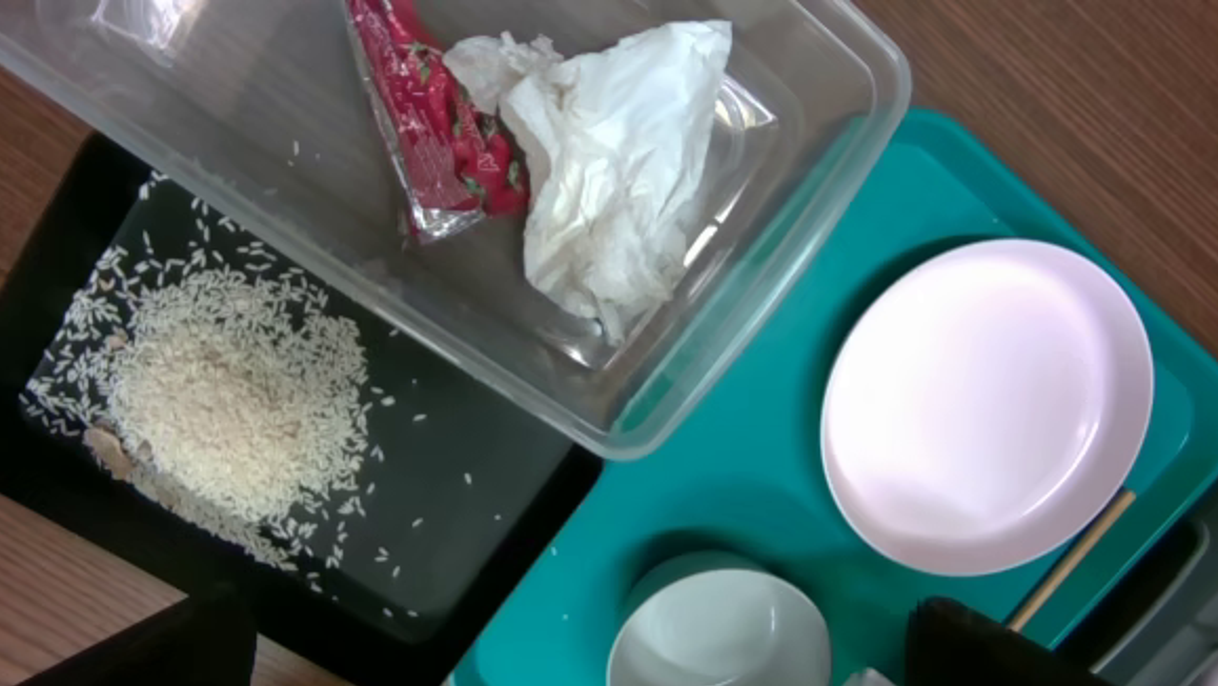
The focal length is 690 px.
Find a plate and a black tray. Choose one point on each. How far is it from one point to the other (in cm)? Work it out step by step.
Plate: pixel (993, 375), depth ~ 38.0 cm
Black tray: pixel (396, 659), depth ~ 38.6 cm
Offset in the image plane ~ 37.3 cm
Depth offset = 38.6 - 38.0 = 0.6 cm
Straight-line distance = sqrt(offset in the image plane**2 + depth offset**2) = sqrt(37.3**2 + 0.6**2) = 37.3 cm
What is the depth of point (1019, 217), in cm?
36.0
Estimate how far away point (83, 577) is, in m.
0.376
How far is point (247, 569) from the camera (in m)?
0.376
